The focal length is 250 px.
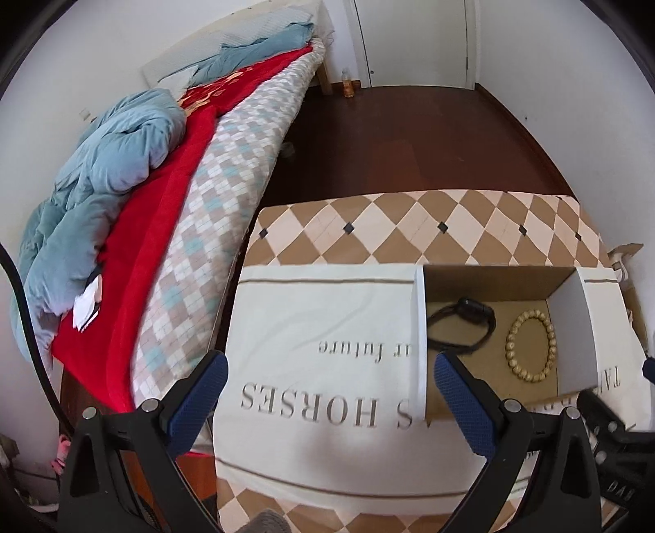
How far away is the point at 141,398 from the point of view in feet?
0.774

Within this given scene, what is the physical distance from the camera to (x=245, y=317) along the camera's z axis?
0.941ft

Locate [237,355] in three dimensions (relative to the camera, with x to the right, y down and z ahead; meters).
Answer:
(-0.105, 0.088, 0.265)

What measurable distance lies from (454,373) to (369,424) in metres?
0.155

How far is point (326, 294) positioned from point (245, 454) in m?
0.202

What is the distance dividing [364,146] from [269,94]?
0.622 meters

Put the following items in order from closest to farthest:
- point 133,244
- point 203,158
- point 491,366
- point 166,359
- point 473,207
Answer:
point 491,366 < point 166,359 < point 473,207 < point 133,244 < point 203,158

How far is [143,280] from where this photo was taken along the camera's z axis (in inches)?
11.68

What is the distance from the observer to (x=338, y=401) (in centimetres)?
22.2

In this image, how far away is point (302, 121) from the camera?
140.4 cm

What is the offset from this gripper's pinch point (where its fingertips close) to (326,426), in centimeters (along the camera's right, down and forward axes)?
(-0.3, 10.7, 8.1)

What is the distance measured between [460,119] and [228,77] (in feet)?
4.568

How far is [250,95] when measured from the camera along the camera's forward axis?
0.631 m

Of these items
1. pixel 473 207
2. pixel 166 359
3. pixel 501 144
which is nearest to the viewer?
pixel 166 359

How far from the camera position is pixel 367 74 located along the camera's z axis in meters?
1.451

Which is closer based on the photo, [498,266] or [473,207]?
[498,266]

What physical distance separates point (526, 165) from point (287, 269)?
52.79 inches

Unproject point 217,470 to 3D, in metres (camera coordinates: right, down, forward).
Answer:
(-0.125, 0.215, 0.199)

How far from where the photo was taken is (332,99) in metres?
1.522

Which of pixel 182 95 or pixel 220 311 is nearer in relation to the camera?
pixel 220 311

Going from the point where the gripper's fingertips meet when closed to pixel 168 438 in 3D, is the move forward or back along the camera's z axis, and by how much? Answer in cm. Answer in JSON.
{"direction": "back", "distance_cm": 7.7}

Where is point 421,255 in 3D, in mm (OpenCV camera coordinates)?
(106, -27, 277)

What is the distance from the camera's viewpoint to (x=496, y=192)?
29.9 centimetres

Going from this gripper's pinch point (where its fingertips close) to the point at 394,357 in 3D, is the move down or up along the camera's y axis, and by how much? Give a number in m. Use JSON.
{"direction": "down", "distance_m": 0.042}

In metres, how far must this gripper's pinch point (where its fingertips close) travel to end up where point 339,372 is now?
0.120

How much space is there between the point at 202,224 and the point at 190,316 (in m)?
0.157

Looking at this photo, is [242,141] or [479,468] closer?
[479,468]
